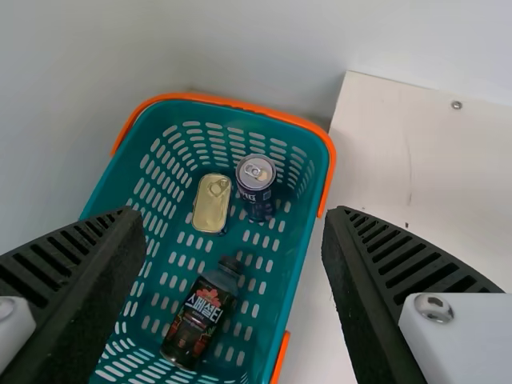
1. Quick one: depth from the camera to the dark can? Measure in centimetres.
41.5 cm
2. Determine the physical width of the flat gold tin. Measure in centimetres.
5.8 cm
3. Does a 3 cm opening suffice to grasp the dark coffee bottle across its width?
no
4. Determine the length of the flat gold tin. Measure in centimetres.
10.3 cm
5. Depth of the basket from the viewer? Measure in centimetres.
33.1 cm
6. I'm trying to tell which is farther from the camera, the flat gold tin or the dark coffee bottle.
the flat gold tin
